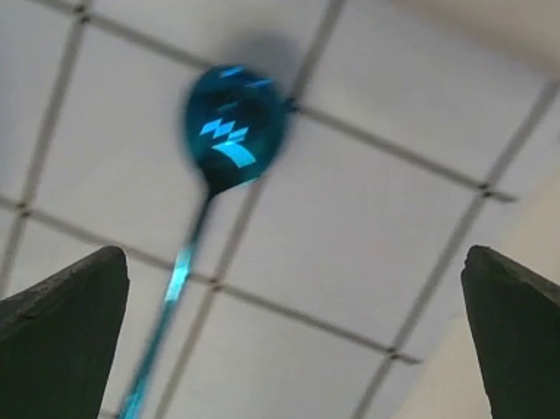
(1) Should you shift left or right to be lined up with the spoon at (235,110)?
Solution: Left.
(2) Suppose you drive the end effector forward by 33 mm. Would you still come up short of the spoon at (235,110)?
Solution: Yes.
